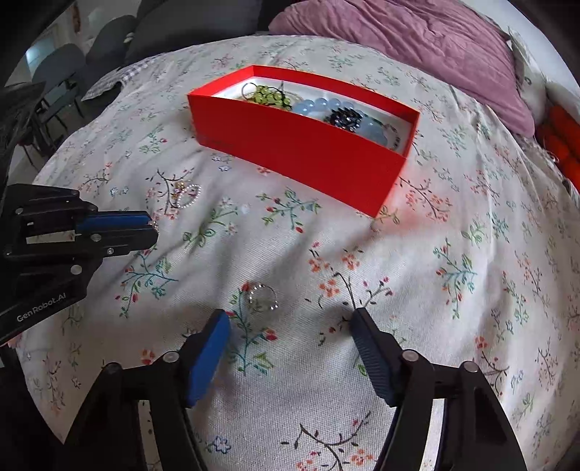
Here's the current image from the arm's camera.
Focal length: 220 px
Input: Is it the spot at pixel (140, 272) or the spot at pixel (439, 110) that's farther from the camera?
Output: the spot at pixel (439, 110)
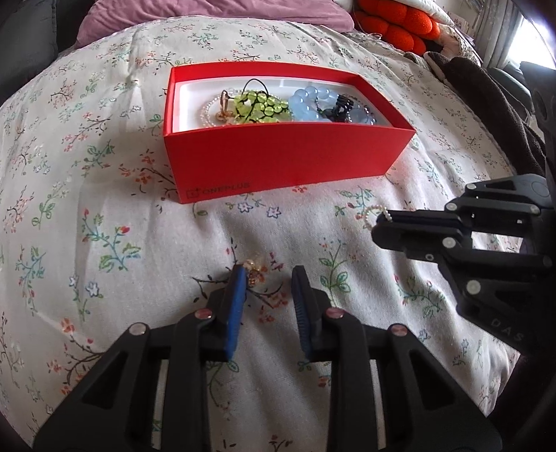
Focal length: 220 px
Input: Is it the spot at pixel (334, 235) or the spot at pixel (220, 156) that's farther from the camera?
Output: the spot at pixel (334, 235)
